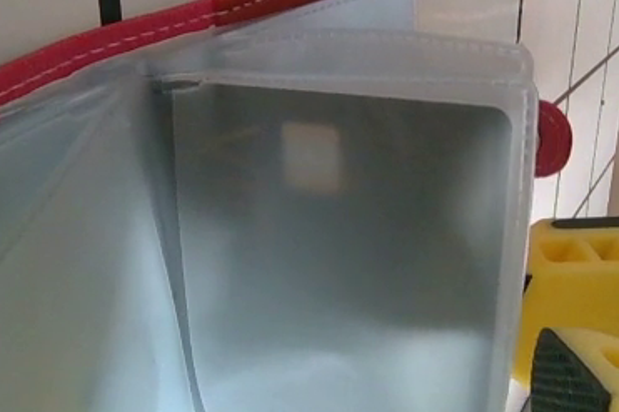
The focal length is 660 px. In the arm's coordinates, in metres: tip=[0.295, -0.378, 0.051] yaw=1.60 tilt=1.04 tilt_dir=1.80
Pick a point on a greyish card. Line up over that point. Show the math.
Greyish card: at (336, 281)
Going straight down, the gripper lands at: (251, 322)
Gap right in the image ~ 0.006 m
Gap up in the image ~ 0.008 m
Image right, in the arm's axes = (cos(yaw), sin(yaw)) = (cos(1.60), sin(1.60)) = (-0.029, 1.000)
Image up, in the arm's axes = (-sin(yaw), cos(yaw)) = (-1.000, -0.029)
Move = gap right * image right + gap up * image up = 0.006 * (-0.029, 1.000) + 0.008 * (-1.000, -0.029) = (-0.008, 0.006) m
Target = tip + move = (0.295, -0.378) + (-0.008, 0.006) = (0.287, -0.372) m
Distance to move = sqrt((-0.008)**2 + 0.006**2) = 0.010 m
Lined up already (within 0.02 m)? 0.010 < 0.02, so yes
